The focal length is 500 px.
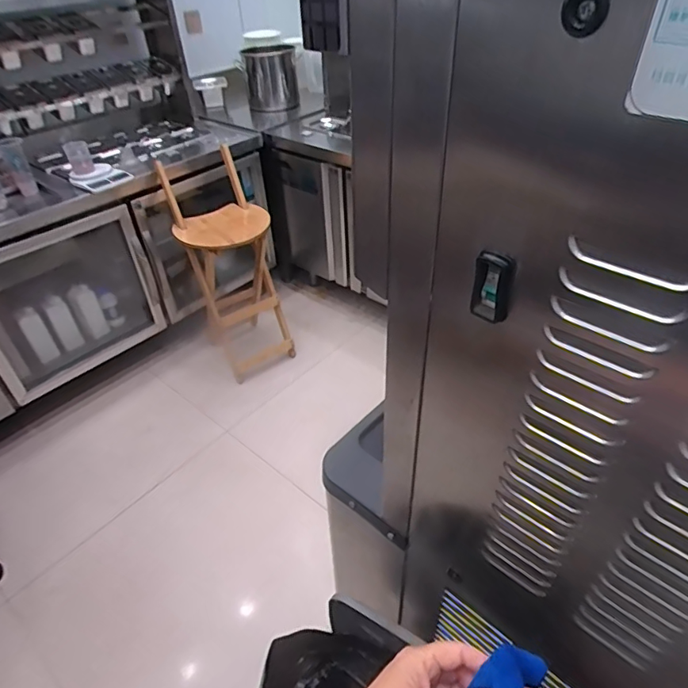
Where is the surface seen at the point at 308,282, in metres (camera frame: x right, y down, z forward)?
(-0.174, -0.302, 2.450)

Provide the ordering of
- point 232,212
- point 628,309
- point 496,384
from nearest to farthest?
1. point 628,309
2. point 496,384
3. point 232,212

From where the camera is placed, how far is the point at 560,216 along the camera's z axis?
1.115 ft

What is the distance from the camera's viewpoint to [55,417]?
67.86 inches

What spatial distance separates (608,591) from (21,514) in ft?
5.685

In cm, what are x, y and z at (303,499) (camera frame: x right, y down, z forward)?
(-14.6, 56.8, 181.4)

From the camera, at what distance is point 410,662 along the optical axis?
364mm

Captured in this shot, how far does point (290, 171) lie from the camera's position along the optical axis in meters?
2.114

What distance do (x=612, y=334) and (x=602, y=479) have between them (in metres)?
0.145

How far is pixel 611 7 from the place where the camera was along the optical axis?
266mm

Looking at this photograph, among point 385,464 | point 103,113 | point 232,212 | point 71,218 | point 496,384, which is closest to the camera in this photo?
point 496,384

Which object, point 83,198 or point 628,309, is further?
point 83,198

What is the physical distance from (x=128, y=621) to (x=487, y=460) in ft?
4.691

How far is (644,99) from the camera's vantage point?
0.273 meters

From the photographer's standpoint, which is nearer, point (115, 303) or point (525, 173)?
point (525, 173)

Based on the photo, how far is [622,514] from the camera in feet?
1.421

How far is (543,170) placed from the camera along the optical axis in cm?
33.3

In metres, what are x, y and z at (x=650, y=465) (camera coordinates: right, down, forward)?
(0.239, 0.095, 0.389)

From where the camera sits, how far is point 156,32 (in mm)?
1960

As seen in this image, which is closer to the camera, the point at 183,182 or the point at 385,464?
the point at 385,464

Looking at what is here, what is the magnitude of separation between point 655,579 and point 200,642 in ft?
5.153

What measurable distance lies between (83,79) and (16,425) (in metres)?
1.382

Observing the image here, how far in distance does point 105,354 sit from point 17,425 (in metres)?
0.361
